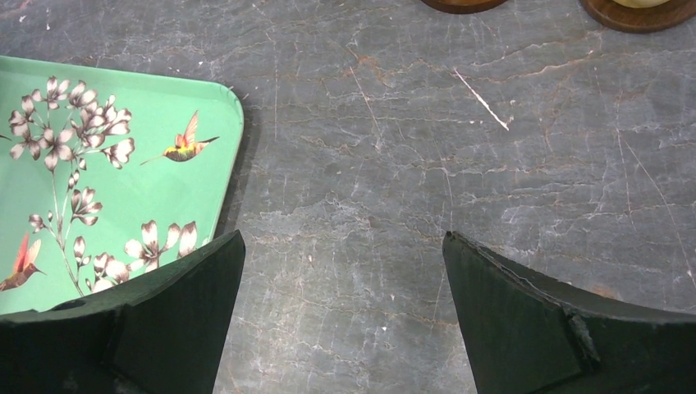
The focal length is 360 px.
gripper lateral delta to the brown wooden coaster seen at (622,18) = 210 millimetres right
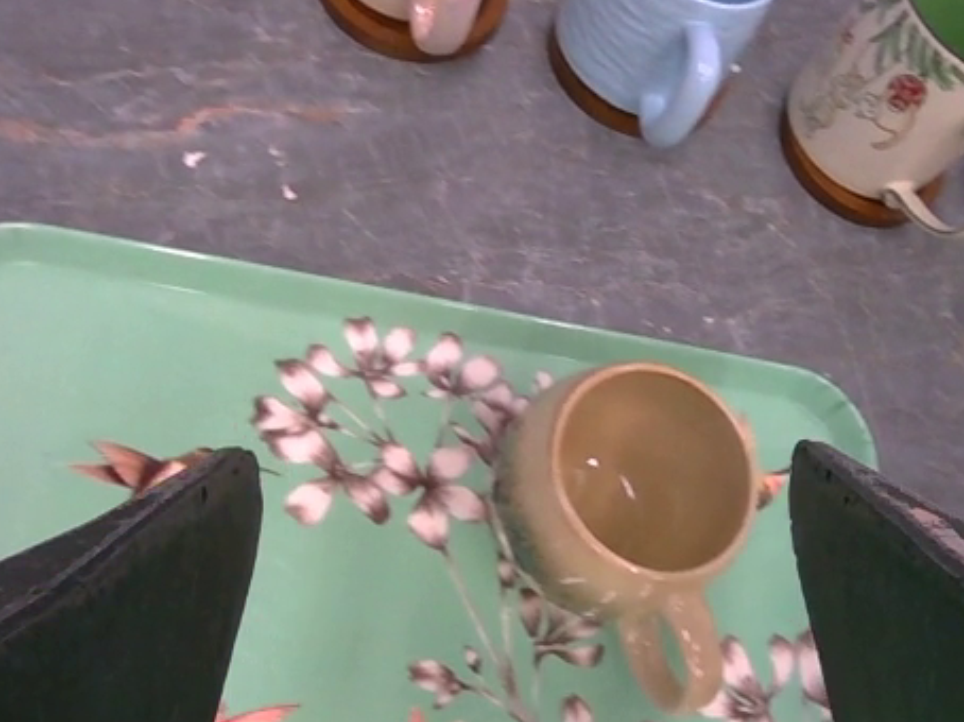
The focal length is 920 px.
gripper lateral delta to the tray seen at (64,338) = 195 millimetres left
